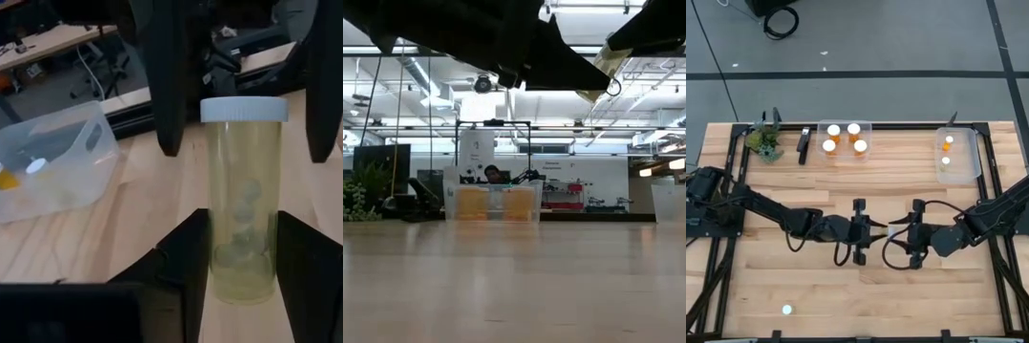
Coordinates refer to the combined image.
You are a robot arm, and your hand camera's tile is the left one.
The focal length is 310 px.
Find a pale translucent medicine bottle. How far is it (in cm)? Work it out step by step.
Pixel: (242, 191)
Edge pixels: (244, 96), (244, 302)
Size in pixels = 302 - 96 = 206 px
Real size ≈ 6.1 cm
Depth = focal length · real size / size in pixels = 310 · 6.1 / 206 = 9.2 cm
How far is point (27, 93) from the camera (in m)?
3.458
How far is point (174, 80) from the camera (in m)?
0.093
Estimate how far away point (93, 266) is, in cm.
31.7
